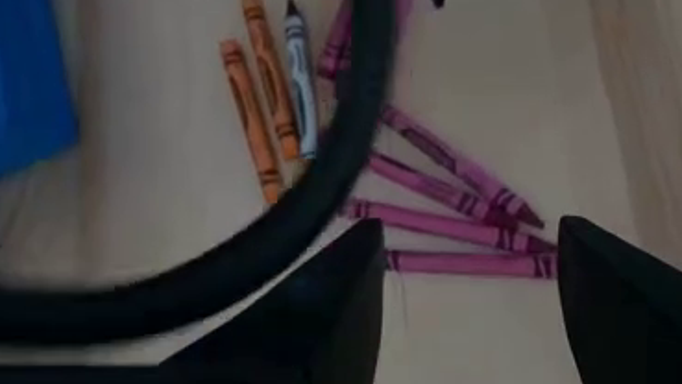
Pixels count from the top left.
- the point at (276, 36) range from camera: 0.283 m
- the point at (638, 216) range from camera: 0.224 m
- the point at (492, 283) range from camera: 0.237 m
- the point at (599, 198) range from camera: 0.229 m
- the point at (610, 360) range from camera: 0.082 m
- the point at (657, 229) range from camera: 0.221 m
